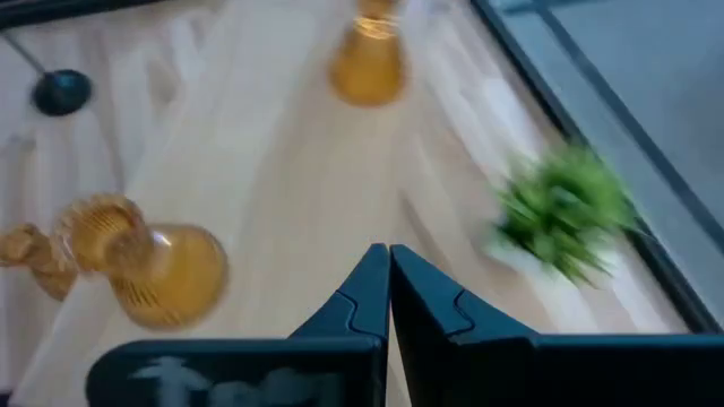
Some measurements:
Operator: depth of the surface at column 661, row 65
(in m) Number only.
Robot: 1.800
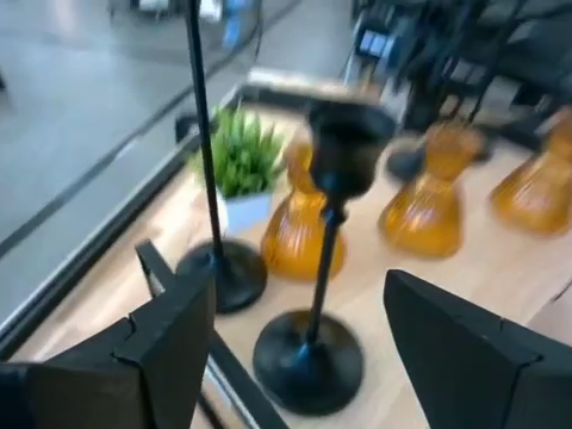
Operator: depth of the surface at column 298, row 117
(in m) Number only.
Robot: 0.814
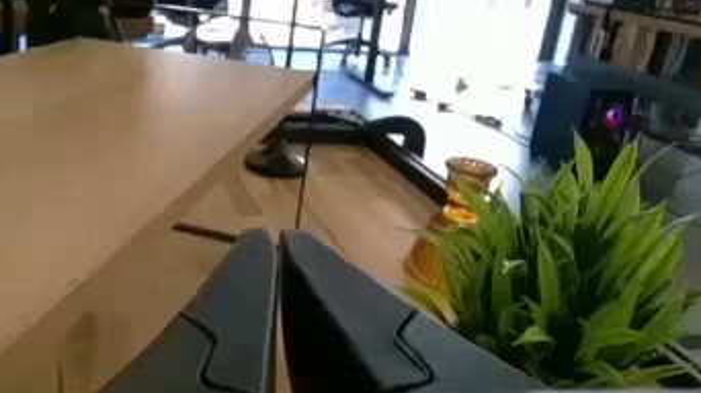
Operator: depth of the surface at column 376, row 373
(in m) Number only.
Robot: 0.067
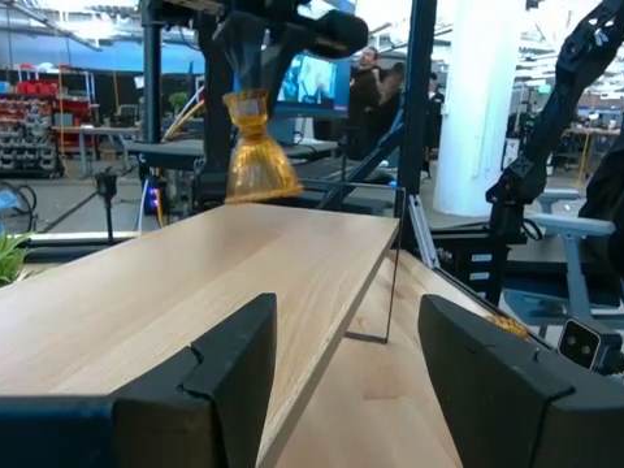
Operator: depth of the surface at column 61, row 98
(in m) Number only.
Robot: 4.450
